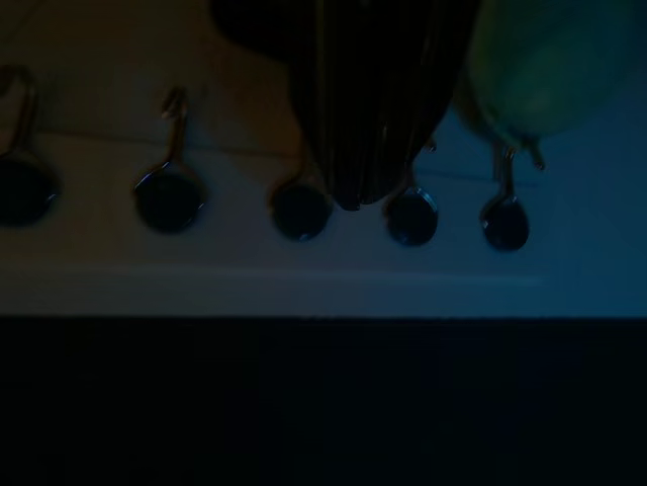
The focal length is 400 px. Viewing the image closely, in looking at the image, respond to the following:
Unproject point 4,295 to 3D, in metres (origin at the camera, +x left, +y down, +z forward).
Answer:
(0.091, 0.013, 0.112)

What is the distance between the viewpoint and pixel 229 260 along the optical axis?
128 millimetres

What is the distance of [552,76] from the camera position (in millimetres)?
120

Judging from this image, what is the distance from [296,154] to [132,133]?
5.1cm

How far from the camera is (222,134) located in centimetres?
13.0

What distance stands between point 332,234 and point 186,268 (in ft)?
0.159

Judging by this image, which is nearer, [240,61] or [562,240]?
[240,61]

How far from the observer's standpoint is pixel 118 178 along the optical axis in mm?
121

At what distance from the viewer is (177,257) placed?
0.124 m

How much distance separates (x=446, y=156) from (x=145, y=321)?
0.119 meters

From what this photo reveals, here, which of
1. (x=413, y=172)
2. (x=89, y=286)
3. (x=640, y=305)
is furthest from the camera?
(x=640, y=305)

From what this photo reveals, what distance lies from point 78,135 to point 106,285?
0.046 metres

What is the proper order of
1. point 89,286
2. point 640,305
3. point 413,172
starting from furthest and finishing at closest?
1. point 640,305
2. point 413,172
3. point 89,286

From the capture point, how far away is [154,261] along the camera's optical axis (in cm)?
12.2

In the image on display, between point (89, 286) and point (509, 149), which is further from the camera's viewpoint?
point (509, 149)

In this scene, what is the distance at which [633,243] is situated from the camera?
0.579 ft

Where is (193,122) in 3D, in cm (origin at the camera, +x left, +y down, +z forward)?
(4.2, -4.1, 12.8)

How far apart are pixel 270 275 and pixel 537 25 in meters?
0.109

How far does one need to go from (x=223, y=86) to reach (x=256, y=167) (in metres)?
0.029

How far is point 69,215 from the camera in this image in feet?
0.384

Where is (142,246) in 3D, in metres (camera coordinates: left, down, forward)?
(0.055, -0.001, 0.122)

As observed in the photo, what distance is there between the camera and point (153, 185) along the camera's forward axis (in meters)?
0.122
